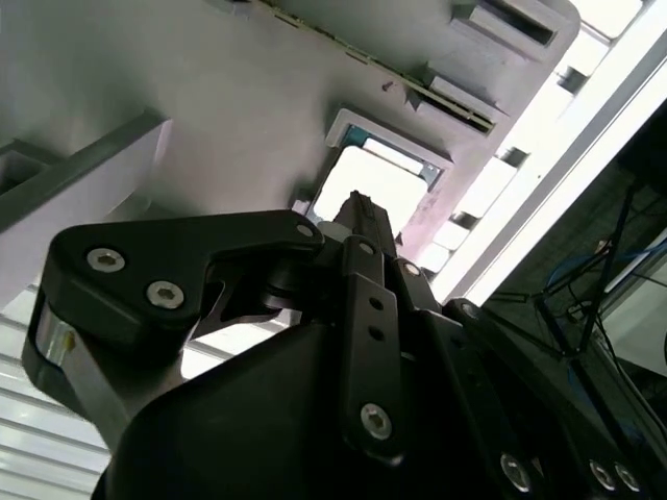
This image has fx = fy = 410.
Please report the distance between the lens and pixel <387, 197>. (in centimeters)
19.0 centimetres
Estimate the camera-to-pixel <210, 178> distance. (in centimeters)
20.5 centimetres
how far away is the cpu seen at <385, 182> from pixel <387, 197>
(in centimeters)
0.7 centimetres
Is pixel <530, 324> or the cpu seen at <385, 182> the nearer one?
The cpu seen at <385, 182>
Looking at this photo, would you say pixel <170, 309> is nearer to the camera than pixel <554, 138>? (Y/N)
Y
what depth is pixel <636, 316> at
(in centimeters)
114.3 centimetres
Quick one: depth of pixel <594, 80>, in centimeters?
18.0 centimetres
